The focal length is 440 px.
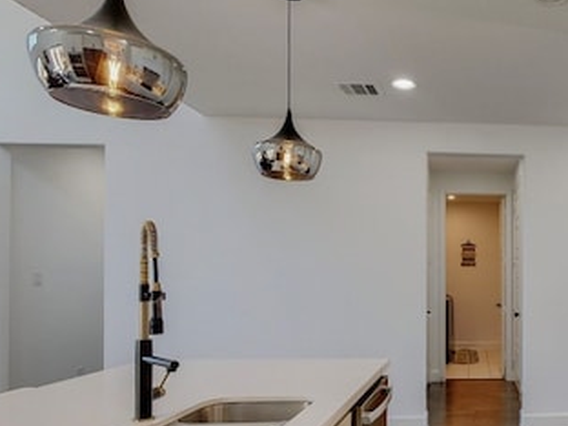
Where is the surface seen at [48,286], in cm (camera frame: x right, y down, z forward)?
(-214, 78, 501)

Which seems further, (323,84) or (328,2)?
(323,84)

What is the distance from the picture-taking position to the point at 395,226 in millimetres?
3820

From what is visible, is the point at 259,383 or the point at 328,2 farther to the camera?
the point at 328,2

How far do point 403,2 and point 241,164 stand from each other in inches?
90.2

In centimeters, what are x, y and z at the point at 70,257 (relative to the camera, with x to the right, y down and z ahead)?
(-197, 50, 508)

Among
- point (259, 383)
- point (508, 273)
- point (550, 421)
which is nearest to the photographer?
point (259, 383)

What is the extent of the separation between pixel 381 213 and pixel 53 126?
2.87 metres

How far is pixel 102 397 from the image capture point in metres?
1.76

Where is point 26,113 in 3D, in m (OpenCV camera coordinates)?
(-2.02, -0.77, 4.61)

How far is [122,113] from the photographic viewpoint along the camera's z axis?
1.67 meters

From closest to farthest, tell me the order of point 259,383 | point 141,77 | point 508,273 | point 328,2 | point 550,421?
point 141,77
point 259,383
point 328,2
point 550,421
point 508,273

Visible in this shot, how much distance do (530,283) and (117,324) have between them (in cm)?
363

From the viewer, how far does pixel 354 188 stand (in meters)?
3.95

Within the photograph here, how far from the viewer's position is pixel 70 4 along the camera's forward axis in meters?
2.72

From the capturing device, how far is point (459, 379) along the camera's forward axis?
5138mm

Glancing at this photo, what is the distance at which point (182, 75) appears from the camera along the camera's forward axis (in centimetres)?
152

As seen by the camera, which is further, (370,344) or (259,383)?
(370,344)

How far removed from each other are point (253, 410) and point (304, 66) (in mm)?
2183

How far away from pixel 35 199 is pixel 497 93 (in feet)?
13.9

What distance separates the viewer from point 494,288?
23.1ft

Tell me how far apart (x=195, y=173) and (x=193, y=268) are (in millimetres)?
822

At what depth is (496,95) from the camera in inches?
122
